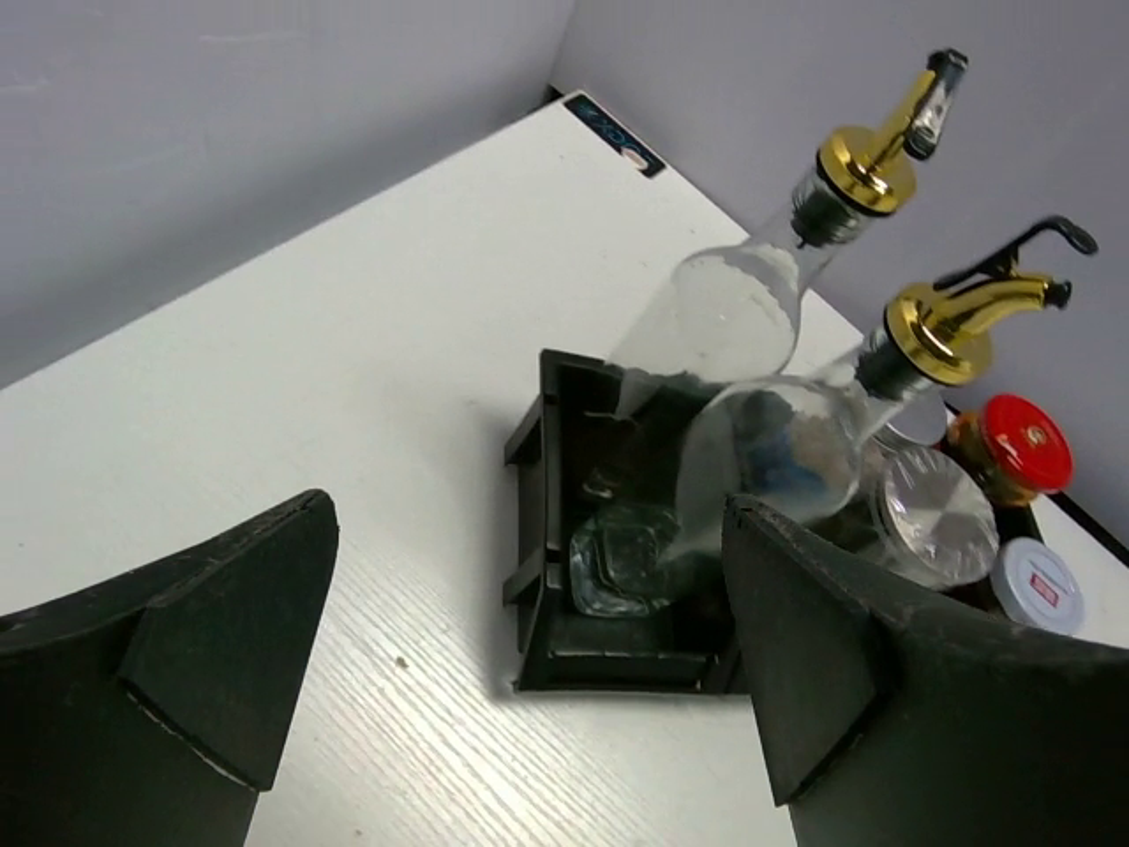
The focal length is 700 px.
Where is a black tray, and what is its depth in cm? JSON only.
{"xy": [680, 652], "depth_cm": 37.3}
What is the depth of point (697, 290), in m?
0.300
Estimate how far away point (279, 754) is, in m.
0.121
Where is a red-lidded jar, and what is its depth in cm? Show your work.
Position in the image: (1009, 442)
Edge pixels: (977, 413), (1050, 491)
Size in the image = sqrt((1050 - 977)^2 + (491 - 413)^2) = 107 px
Actual size ≈ 5.9 cm
Distance = focal length * actual size / size in the image = 700 * 5.9 / 107 = 38.6 cm
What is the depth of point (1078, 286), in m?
0.538
